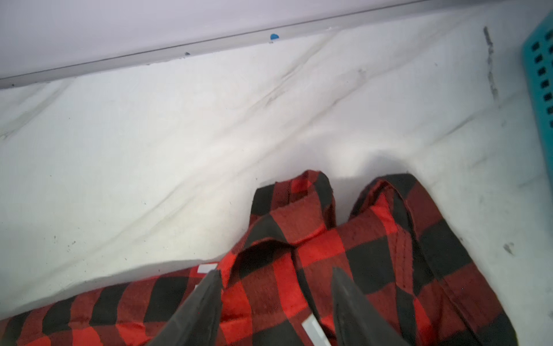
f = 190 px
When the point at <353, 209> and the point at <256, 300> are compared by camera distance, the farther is the point at <353, 209>.
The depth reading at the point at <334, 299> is 0.088 metres.
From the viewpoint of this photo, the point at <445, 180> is 0.187 metres away.
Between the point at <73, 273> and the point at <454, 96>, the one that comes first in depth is the point at <454, 96>.
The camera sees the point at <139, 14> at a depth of 0.233 metres.
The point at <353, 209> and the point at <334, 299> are 0.122 metres apart.
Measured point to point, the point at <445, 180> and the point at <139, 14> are 0.378 metres apart.
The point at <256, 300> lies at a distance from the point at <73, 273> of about 0.272 metres.
